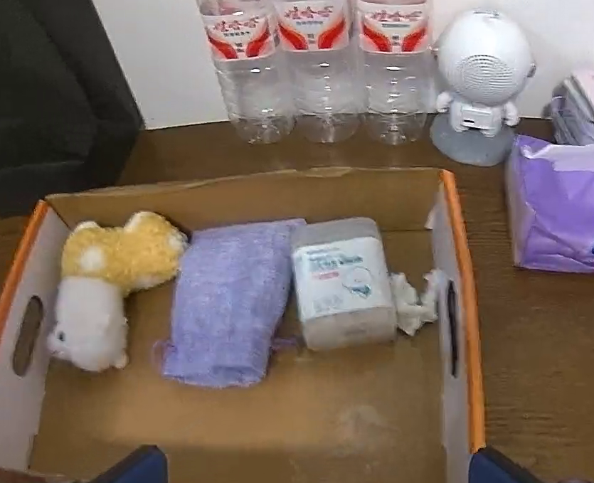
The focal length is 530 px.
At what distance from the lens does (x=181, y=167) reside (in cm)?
51.6

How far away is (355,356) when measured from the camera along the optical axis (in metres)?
0.361

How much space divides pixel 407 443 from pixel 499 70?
294mm

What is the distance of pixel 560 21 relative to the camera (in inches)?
16.12

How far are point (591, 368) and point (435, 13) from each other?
1.049 ft

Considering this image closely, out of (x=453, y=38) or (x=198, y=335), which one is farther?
(x=453, y=38)

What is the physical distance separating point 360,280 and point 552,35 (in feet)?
0.991

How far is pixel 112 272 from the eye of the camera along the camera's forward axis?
0.383m

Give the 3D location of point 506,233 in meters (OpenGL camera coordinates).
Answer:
(0.171, 0.010, -0.412)

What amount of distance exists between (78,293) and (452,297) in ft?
0.877

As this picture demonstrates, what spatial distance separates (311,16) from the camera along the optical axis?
0.393 metres

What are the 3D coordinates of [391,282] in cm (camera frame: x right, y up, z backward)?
(6.5, -2.8, -36.3)

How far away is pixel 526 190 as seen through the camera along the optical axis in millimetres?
355

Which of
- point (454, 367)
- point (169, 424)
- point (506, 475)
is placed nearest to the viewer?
point (506, 475)

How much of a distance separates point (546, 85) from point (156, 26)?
0.377 m

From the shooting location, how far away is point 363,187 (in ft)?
1.274

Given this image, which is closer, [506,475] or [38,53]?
[506,475]

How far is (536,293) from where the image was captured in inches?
14.74

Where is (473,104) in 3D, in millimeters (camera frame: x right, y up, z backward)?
(153, 126, -443)

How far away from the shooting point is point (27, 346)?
36.8 centimetres

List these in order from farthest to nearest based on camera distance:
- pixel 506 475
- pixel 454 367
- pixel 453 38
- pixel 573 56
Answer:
1. pixel 573 56
2. pixel 453 38
3. pixel 454 367
4. pixel 506 475

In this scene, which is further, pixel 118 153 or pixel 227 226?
pixel 118 153

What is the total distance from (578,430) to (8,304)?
0.420 m
